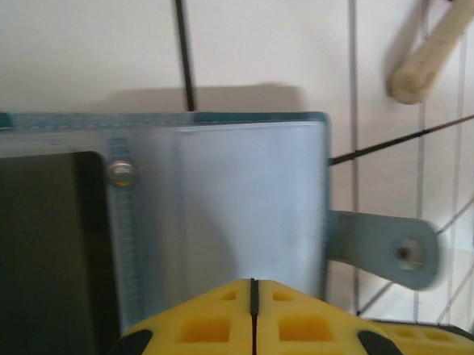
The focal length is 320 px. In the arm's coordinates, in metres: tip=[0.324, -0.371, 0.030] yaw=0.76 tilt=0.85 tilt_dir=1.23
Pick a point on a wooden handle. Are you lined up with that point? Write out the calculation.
Wooden handle: at (410, 82)
Spot straight below the gripper: (226, 282)
Error right in the picture ~ 0.127 m
Error up in the picture ~ 0.078 m
Picture right, in the arm's axes = (cos(yaw), sin(yaw)) = (cos(0.76), sin(0.76)) = (0.725, 0.689)
Picture up, in the arm's axes = (-sin(yaw), cos(yaw)) = (-0.689, 0.725)
Move = error right * picture right + error up * picture up = 0.127 * (0.725, 0.689) + 0.078 * (-0.689, 0.725) = (0.038, 0.144) m
Goal = tip + move = (0.324, -0.371) + (0.038, 0.144) = (0.362, -0.227) m
Length of the move = sqrt(0.038**2 + 0.144**2) = 0.149 m
Lined up (within 0.02 m)? 0.149 >= 0.02, so no
